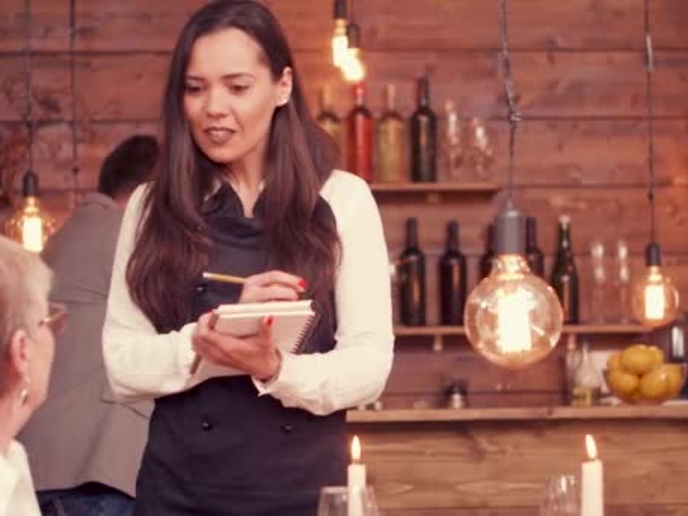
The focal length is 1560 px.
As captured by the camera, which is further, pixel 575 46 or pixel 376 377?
pixel 575 46

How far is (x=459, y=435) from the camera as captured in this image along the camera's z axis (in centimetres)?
389

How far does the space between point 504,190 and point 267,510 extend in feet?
11.8

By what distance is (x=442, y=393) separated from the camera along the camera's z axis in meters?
5.60

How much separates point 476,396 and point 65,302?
7.67 ft

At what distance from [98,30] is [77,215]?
6.79 feet

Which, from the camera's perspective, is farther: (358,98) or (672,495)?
(358,98)

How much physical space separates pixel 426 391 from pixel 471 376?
0.57 feet

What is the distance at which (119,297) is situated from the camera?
232 centimetres

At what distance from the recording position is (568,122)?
18.7ft

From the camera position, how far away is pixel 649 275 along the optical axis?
4.85 m

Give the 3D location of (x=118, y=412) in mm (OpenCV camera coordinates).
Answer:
(-519, 356, 3608)

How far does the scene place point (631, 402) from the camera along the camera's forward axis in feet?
13.9

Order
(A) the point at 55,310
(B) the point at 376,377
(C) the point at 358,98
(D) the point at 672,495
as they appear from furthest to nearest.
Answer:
(C) the point at 358,98 → (D) the point at 672,495 → (B) the point at 376,377 → (A) the point at 55,310

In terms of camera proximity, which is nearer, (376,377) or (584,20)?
(376,377)

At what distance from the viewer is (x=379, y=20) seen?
566cm

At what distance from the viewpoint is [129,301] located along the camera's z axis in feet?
7.57

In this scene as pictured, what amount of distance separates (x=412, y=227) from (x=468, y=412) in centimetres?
175

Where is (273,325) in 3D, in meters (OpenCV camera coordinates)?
(-0.09, 0.09, 2.05)

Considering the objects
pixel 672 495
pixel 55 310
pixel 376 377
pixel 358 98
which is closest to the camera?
pixel 55 310

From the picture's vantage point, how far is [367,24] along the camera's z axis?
5.65 m

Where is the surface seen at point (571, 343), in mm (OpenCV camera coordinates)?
(804, 302, 5515)

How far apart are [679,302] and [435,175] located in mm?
1011
